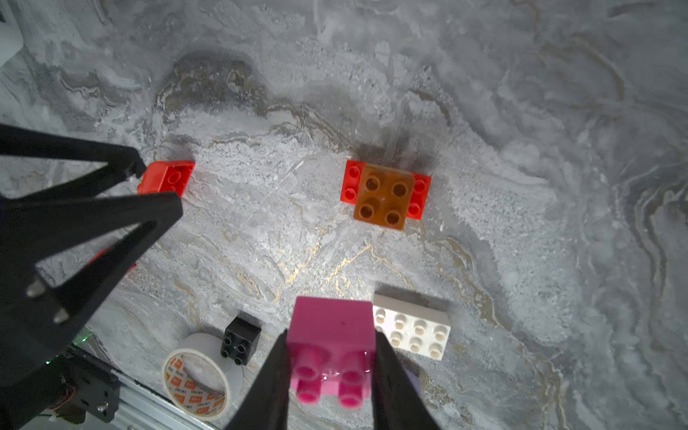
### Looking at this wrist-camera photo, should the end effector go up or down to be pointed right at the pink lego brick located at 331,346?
up

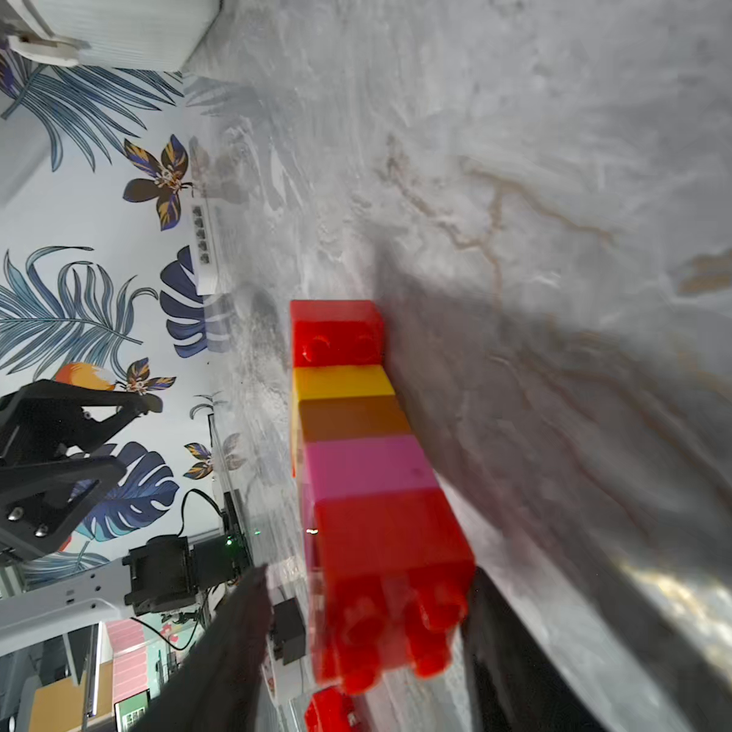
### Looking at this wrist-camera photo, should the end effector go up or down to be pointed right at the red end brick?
up

